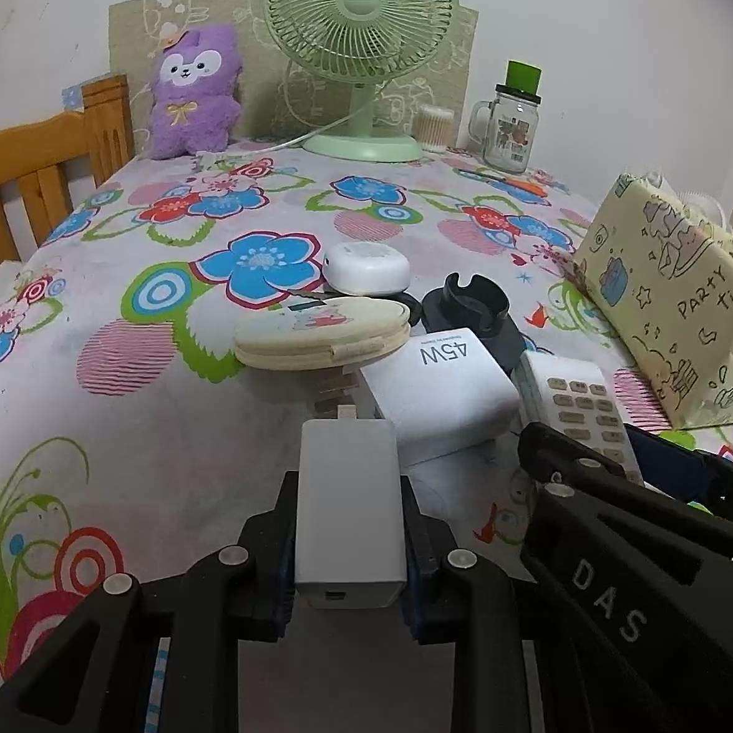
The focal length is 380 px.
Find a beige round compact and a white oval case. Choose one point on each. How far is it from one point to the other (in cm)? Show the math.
Beige round compact: pixel (319, 329), depth: about 13.9 cm
White oval case: pixel (367, 266), depth: about 18.9 cm
Difference across the image: about 4.5 cm
Depth difference = 18.9 - 13.9 = 5.0 cm
Total distance = sqrt(difference across the image^2 + depth difference^2) = sqrt(4.5^2 + 5.0^2) = 6.7 cm
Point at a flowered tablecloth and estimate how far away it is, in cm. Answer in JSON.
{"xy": [90, 324], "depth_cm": 18.3}
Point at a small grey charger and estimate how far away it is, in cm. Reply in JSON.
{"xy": [347, 511], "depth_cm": 8.6}
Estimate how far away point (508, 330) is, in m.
0.192
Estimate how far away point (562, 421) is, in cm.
13.0
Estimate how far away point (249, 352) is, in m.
0.137
